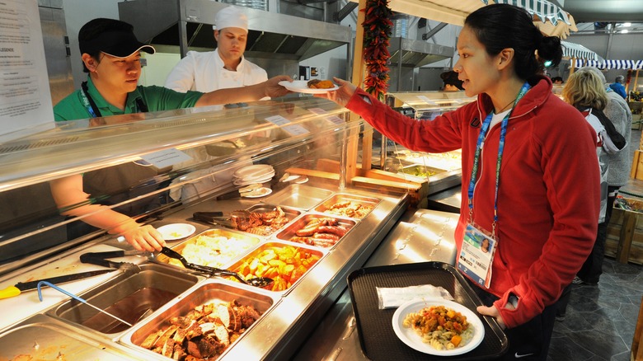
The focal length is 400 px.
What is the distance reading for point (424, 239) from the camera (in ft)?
8.20

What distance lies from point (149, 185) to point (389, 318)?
1.03 m

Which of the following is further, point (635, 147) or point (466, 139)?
point (635, 147)

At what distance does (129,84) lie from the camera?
213cm

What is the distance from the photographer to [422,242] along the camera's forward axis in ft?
8.05

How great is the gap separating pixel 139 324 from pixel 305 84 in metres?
1.48

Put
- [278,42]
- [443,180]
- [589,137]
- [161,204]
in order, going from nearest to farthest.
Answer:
[589,137]
[161,204]
[443,180]
[278,42]

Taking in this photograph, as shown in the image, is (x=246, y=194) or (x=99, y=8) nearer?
(x=246, y=194)

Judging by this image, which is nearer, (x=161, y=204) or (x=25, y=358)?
(x=25, y=358)

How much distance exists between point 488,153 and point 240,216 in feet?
4.83

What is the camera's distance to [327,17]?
295 inches

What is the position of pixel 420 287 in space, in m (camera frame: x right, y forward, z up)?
(0.41, 1.65, -0.44)

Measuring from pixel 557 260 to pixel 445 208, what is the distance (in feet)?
5.80

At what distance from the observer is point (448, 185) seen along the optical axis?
3.61 meters

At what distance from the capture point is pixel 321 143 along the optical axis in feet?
8.75

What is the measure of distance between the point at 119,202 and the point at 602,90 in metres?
4.25

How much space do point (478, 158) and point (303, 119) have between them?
1.03 metres

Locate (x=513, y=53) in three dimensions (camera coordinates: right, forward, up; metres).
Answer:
(0.71, 1.49, 0.47)

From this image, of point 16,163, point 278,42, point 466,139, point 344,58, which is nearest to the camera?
point 16,163

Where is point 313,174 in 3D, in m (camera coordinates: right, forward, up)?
(-0.06, 3.06, 0.05)

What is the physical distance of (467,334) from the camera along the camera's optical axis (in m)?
1.36

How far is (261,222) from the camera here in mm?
2449

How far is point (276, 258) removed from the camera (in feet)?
6.71
